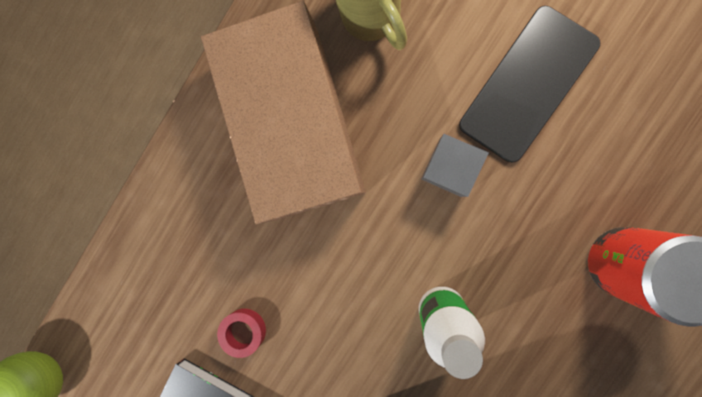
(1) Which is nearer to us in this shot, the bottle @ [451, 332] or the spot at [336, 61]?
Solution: the bottle @ [451, 332]
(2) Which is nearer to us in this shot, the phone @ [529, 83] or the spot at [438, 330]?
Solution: the spot at [438, 330]
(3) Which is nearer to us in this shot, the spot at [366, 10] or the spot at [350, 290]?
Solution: the spot at [366, 10]
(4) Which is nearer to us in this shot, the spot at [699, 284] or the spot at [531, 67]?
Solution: the spot at [699, 284]
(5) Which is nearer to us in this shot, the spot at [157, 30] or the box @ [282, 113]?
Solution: the box @ [282, 113]
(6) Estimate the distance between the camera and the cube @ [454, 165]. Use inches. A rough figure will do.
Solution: 17 in
